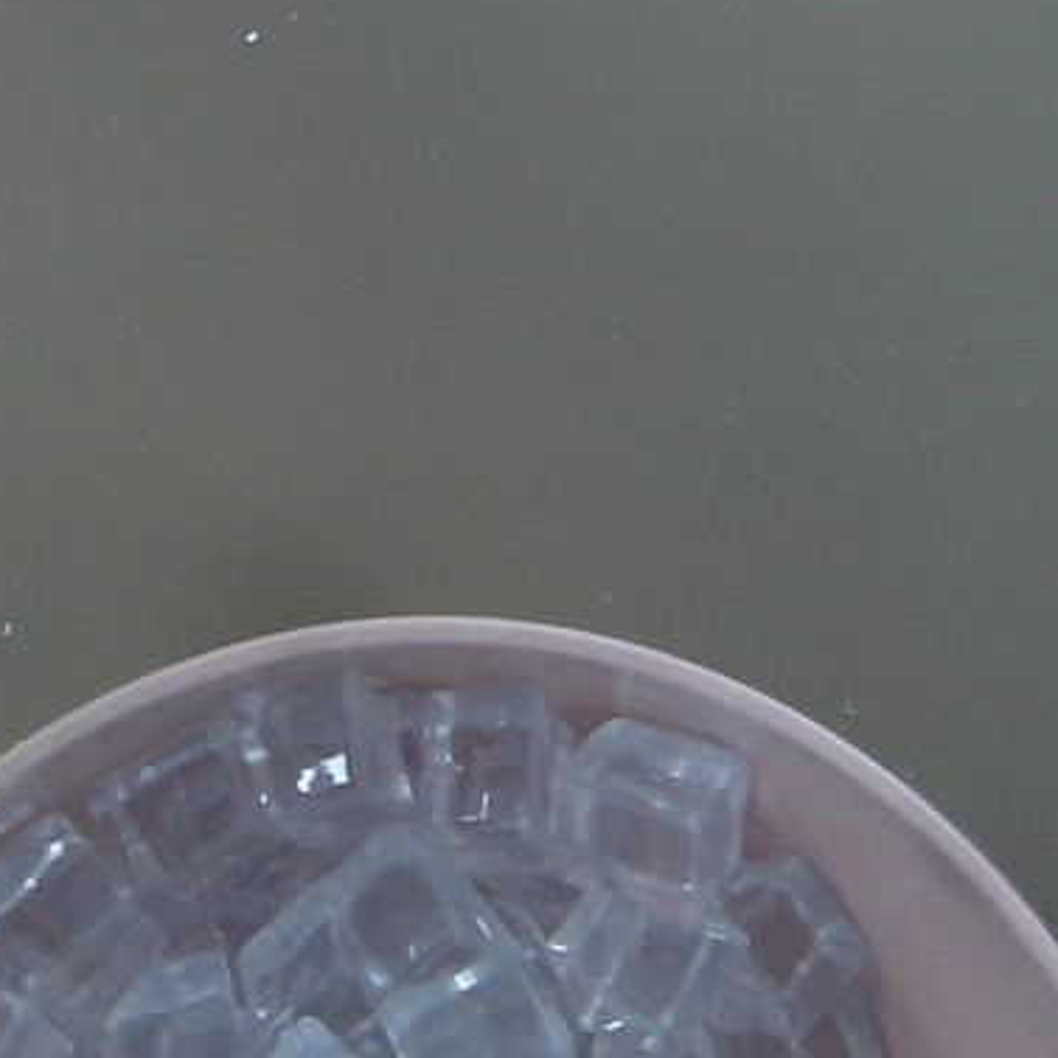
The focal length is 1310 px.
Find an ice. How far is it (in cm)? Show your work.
Position in the image: (649, 798)
Endpoints: (560, 782), (739, 841)
Span in pixels = √((739 - 560)² + (841 - 782)²) = 188 px
Actual span ≈ 2.8 cm
Distance = focal length × actual span / span in pixels = 1310 × 2.8 / 188 = 19.5 cm
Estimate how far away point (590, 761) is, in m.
0.199
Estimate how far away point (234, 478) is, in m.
0.271
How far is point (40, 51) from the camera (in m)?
0.283
